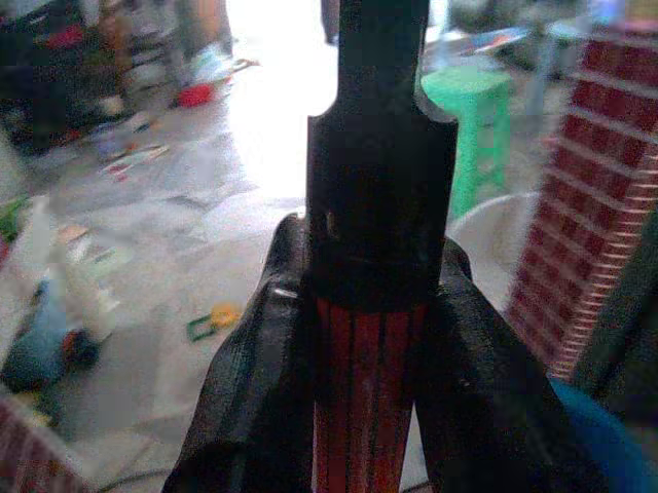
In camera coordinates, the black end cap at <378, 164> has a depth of 6.0 centimetres.
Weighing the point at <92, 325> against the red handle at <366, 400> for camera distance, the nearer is the red handle at <366, 400>.
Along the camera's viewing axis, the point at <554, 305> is 71.4 centimetres out.
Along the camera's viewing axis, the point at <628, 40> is 49.3 centimetres out.
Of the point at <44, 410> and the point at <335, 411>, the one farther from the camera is the point at <44, 410>.
